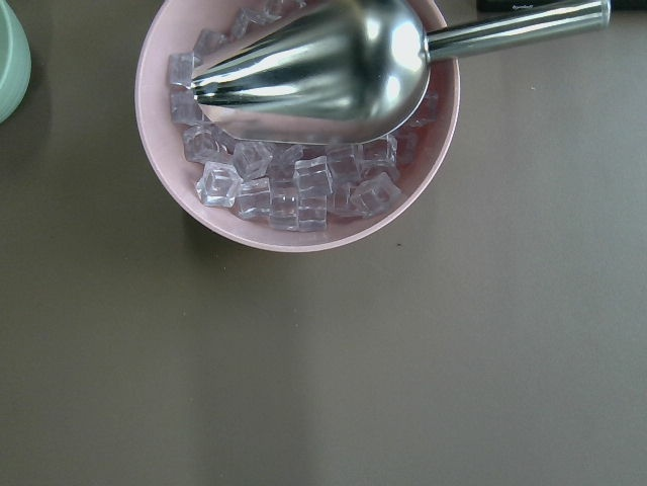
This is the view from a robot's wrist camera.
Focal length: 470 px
In three-dimensional space, how far apart are pixel (54,139) and pixel (398,440) in cm?
37.6 cm

What's the depth to pixel (548,73) in cm?
37.5 cm

How far is pixel (99,166) from me, looking through this camera in cm?
39.0 cm

How far away from the viewer does pixel (54,139) sit in cm?
39.2 cm

So how far is pixel (548,73) from pixel (464,345) in cm?
22.8 cm

how about pixel (464,345), is it farther than 50 cm from the camera
Reply YES or NO.
NO

